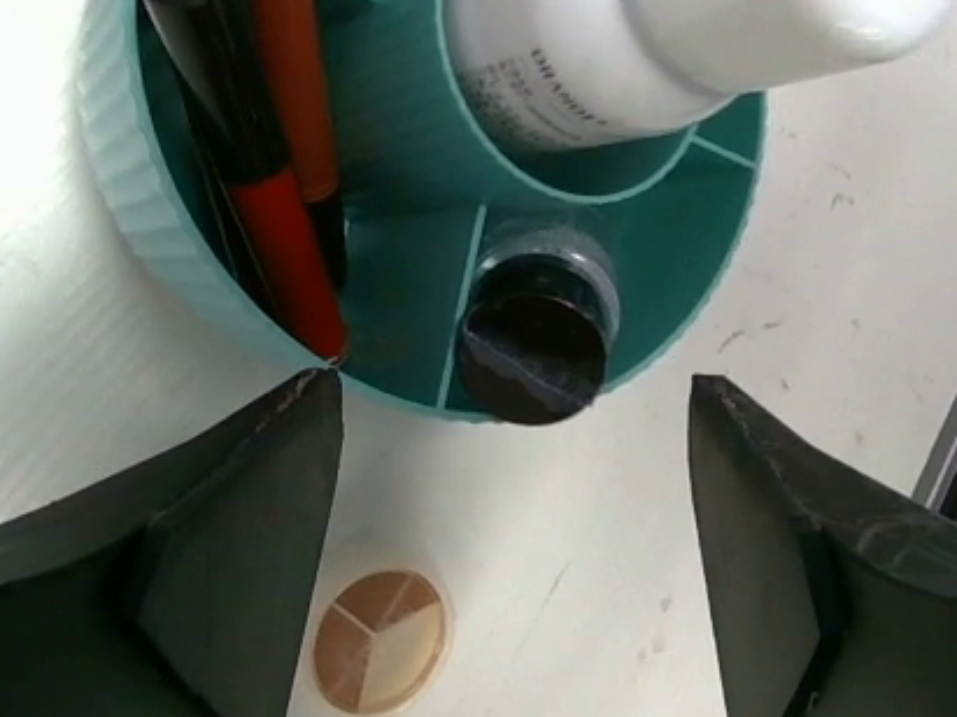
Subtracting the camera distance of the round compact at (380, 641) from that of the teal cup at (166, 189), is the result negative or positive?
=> Negative.
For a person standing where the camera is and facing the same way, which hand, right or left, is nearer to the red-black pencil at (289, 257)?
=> Left.
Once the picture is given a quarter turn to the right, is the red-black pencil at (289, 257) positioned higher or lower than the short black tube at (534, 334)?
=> Higher.
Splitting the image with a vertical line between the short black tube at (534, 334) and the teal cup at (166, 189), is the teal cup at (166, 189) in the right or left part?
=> Left.
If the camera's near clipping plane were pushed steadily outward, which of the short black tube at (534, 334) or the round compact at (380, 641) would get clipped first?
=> The short black tube.
